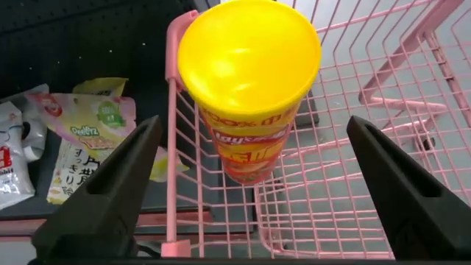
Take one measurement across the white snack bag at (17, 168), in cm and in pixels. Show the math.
Actual size ≈ 19.2 cm
Edges: (17, 108), (17, 202)
Size in the image = 202 - 108 = 94 px
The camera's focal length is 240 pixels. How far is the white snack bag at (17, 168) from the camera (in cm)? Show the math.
Distance = focal length · actual size / size in the image = 240 · 19.2 / 94 = 49.0 cm
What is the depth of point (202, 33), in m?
0.116
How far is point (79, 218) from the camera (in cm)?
6.7
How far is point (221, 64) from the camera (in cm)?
10.9
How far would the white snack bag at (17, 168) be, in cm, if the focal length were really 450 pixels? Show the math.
Distance = focal length · actual size / size in the image = 450 · 19.2 / 94 = 91.9 cm
